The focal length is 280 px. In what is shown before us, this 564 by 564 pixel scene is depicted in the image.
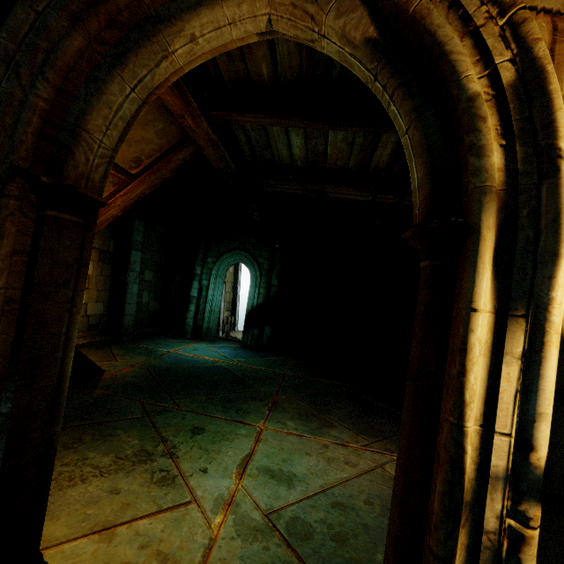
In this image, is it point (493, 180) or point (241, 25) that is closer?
point (493, 180)

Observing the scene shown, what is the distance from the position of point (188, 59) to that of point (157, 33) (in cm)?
22

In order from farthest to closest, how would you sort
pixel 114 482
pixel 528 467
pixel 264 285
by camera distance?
pixel 264 285 > pixel 114 482 > pixel 528 467

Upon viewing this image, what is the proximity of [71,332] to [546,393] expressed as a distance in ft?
8.28

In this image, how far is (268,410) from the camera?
6.50 meters

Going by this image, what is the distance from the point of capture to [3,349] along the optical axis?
1520 millimetres

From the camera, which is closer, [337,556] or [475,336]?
[475,336]

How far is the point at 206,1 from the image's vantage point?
60.1 inches

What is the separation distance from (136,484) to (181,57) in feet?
15.1

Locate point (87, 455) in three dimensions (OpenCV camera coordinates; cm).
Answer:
(-280, 249, 406)

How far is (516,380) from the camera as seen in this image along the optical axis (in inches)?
41.8

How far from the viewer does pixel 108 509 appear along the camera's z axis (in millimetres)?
3199

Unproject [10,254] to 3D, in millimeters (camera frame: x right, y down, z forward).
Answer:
(-1407, -144, 1460)

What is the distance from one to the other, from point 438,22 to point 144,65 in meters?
1.53

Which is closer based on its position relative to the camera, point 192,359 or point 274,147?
point 274,147

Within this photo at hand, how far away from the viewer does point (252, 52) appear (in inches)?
112

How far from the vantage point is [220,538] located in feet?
10.00

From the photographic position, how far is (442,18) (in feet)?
3.91

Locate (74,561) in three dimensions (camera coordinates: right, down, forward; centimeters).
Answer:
(-191, 257, 259)

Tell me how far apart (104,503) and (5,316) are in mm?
3024

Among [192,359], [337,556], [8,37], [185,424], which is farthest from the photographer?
[192,359]

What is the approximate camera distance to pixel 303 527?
11.0ft

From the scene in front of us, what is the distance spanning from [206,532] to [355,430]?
3902 millimetres
